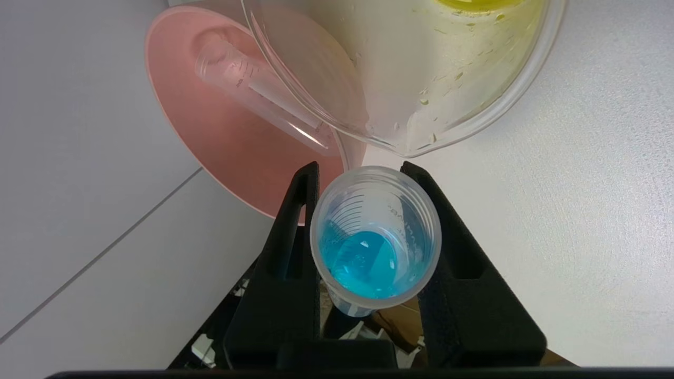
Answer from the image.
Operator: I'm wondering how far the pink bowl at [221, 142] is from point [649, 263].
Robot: 300 mm.
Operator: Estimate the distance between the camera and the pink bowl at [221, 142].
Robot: 267 mm.
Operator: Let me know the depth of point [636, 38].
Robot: 142 mm.
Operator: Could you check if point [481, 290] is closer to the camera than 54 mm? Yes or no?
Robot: No.
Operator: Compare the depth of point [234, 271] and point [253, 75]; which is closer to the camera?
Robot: Point [253, 75].
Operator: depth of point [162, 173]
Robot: 355 mm.
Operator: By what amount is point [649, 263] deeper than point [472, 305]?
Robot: 137 mm.
